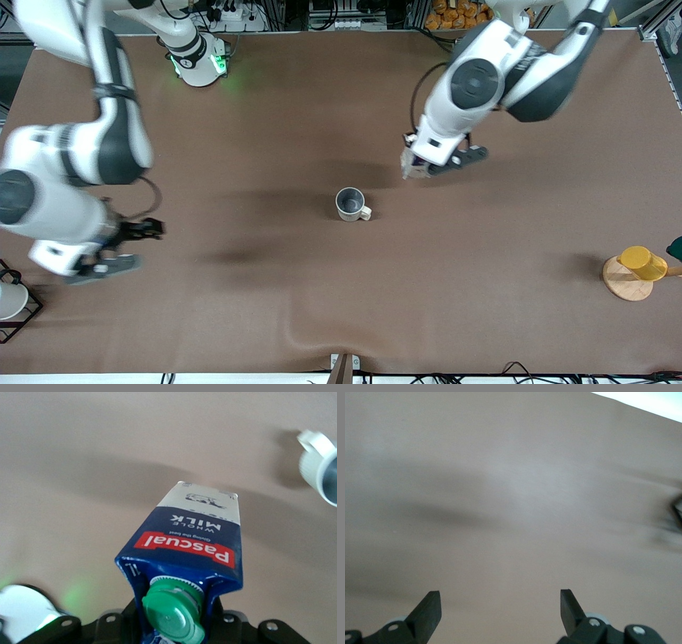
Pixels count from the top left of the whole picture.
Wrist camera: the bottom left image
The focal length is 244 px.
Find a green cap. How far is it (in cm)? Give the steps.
Pixel: (173, 614)
Opposite edges: (146, 594), (200, 620)
Size in pixels = √((200 − 146)² + (620 − 594)²) = 60 px
Real size ≈ 2.8 cm
Distance from the camera = focal length × real size ÷ size in pixels = 244 × 2.8 ÷ 60 = 11.4 cm
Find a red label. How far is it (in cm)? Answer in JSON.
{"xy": [182, 548], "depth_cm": 12.3}
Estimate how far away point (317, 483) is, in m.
0.320
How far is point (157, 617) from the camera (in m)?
0.116
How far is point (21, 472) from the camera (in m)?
0.469
